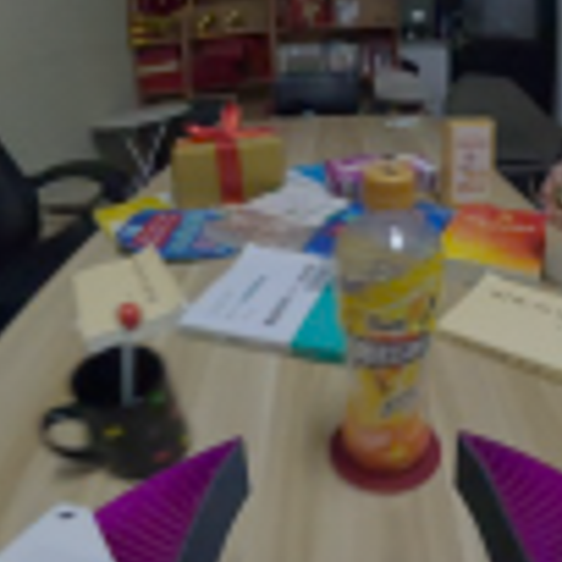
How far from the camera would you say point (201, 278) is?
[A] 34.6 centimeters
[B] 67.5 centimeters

B

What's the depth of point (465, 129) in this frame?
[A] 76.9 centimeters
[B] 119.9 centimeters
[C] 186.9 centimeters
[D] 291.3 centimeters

A

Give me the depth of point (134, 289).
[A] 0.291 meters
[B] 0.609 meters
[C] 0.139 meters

B

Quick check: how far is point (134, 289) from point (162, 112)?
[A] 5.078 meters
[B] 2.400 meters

B

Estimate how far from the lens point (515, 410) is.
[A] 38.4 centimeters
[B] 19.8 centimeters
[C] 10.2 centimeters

A

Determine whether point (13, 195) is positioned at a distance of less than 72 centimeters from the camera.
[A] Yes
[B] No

B

